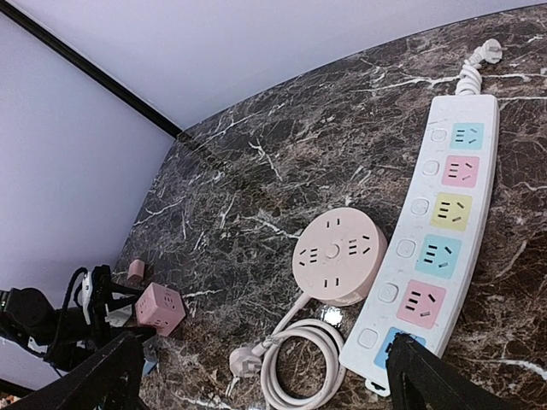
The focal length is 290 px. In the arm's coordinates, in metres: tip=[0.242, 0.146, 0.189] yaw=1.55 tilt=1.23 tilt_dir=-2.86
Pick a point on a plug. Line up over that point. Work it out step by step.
Plug: pixel (244, 361)
Where the gripper would land: (405, 370)
Error right in the image ≈ -0.162 m
Error up in the image ≈ 0.030 m
Image right, in the arm's axes = (cos(yaw), sin(yaw)) = (cos(1.55), sin(1.55)) = (0.021, 1.000)
Image up, in the arm's axes = (-sin(yaw), cos(yaw)) = (-1.000, 0.021)
Move = error right × image right + error up × image up = -0.162 × (0.021, 1.000) + 0.030 × (-1.000, 0.021) = (-0.033, -0.161) m
Goal = tip + move = (0.242, 0.146) + (-0.033, -0.161) = (0.209, -0.015) m
Distance to move = √((-0.033)² + (-0.161)²) = 0.164 m
Lined up before moving (within 0.02 m)? 0.164 ≥ 0.02, so no
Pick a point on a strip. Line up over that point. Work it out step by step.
Strip: pixel (444, 231)
Where the gripper would land: (405, 370)
Error right in the image ≈ 0.067 m
Error up in the image ≈ 0.099 m
Image right, in the arm's axes = (cos(yaw), sin(yaw)) = (cos(1.55), sin(1.55)) = (0.021, 1.000)
Image up, in the arm's axes = (-sin(yaw), cos(yaw)) = (-1.000, 0.021)
Move = error right × image right + error up × image up = 0.067 × (0.021, 1.000) + 0.099 × (-1.000, 0.021) = (-0.098, 0.069) m
Goal = tip + move = (0.242, 0.146) + (-0.098, 0.069) = (0.144, 0.215) m
Distance to move = √((-0.098)² + 0.069²) = 0.120 m
Lined up before moving (within 0.02 m)? 0.120 ≥ 0.02, so no
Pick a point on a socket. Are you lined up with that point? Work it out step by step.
Socket: pixel (338, 254)
Where the gripper would land: (405, 370)
Error right in the image ≈ -0.038 m
Error up in the image ≈ 0.120 m
Image right, in the arm's axes = (cos(yaw), sin(yaw)) = (cos(1.55), sin(1.55)) = (0.021, 1.000)
Image up, in the arm's axes = (-sin(yaw), cos(yaw)) = (-1.000, 0.021)
Move = error right × image right + error up × image up = -0.038 × (0.021, 1.000) + 0.120 × (-1.000, 0.021) = (-0.121, -0.035) m
Goal = tip + move = (0.242, 0.146) + (-0.121, -0.035) = (0.121, 0.111) m
Distance to move = √((-0.121)² + (-0.035)²) = 0.126 m
Lined up (within 0.02 m)? 0.126 ≥ 0.02, so no
